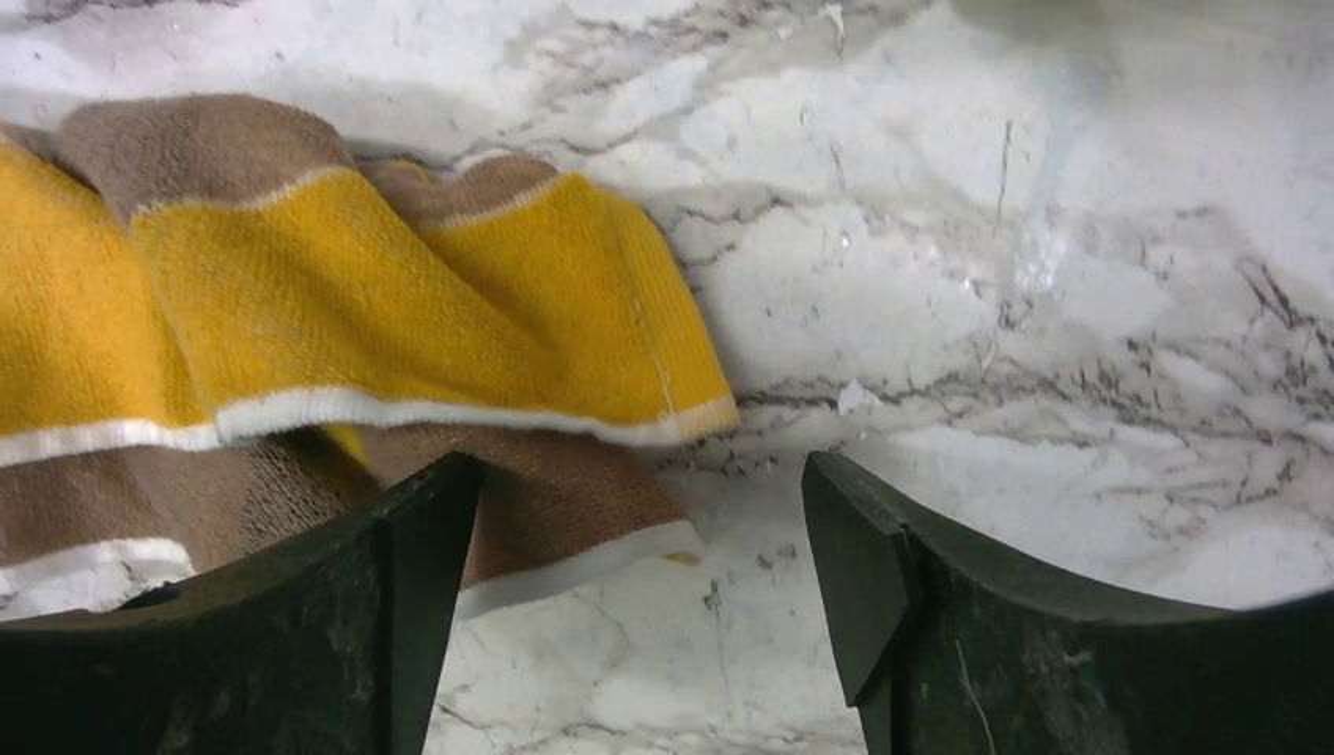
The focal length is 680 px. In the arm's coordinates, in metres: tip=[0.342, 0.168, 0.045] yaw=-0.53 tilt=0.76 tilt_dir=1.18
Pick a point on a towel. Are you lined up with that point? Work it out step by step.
Towel: at (302, 318)
Going straight down, the gripper lands at: (649, 453)
Offset right in the picture: about -0.061 m
Offset up in the picture: about 0.034 m
Picture right, in the arm's axes = (cos(yaw), sin(yaw)) = (cos(-0.53), sin(-0.53)) = (0.863, -0.506)
Picture up, in the arm's axes = (-sin(yaw), cos(yaw)) = (0.506, 0.863)
Move = offset right * picture right + offset up * picture up = -0.061 * (0.863, -0.506) + 0.034 * (0.506, 0.863) = (-0.035, 0.060) m
Target = tip + move = (0.342, 0.168) + (-0.035, 0.060) = (0.307, 0.228) m
Length of the move = sqrt((-0.035)^2 + 0.060^2) = 0.069 m
Lined up (within 0.02 m)? 0.069 >= 0.02, so no
